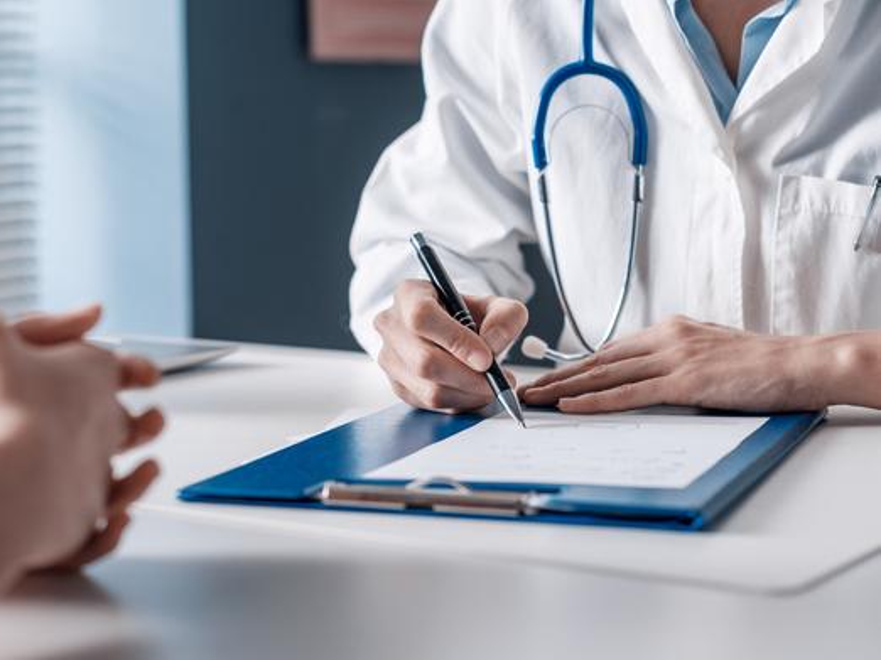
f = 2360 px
The distance from the camera to the pen @ column 466, row 321 is 1.5 metres.
In this image, the white sleeve @ column 456, row 147 is behind the blue clipboard @ column 513, row 502 by roughly 0.7 metres.
Of the spot at column 596, row 220 and the clipboard clip @ column 432, row 498, the one in front from the camera's view is the clipboard clip @ column 432, row 498.
Along the camera's viewing axis, the white paper @ column 579, row 449 is 1.3 metres out.
Seen from the camera, the spot at column 672, row 407 lies at a depth of 1.4 metres.
